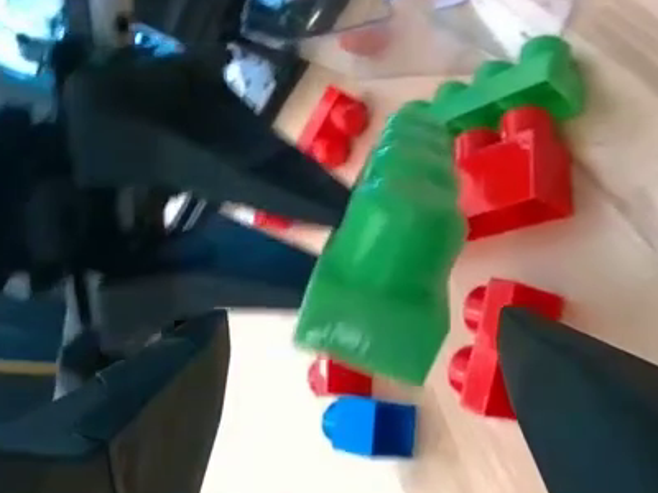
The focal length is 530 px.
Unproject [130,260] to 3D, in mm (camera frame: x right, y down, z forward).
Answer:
(-63, 4, 169)

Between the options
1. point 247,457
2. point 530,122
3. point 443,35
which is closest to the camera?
point 530,122

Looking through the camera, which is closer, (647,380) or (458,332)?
(647,380)

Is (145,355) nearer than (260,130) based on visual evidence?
Yes

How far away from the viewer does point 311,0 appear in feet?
1.838

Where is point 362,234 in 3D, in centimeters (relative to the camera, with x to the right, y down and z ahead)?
(0.7, -0.3, 11.5)

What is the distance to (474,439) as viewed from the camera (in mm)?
283

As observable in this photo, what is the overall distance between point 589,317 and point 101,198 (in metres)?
0.214

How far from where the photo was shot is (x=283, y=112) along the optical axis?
0.606 m

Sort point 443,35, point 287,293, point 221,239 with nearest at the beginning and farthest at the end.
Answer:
point 287,293 < point 221,239 < point 443,35

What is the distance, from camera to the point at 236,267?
0.161m

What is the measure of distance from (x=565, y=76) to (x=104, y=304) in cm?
24.2

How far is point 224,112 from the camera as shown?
0.162 m

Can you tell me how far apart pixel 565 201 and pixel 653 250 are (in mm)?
48

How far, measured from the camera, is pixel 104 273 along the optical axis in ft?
0.536

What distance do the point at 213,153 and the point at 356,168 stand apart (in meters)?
0.317

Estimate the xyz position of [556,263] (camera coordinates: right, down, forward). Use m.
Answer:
(0.114, 0.009, 0.268)

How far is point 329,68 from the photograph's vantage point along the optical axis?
0.540m

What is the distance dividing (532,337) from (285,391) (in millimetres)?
382

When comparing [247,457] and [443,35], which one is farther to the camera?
[247,457]

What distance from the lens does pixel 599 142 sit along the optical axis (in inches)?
10.43

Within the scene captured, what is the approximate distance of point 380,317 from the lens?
115 mm
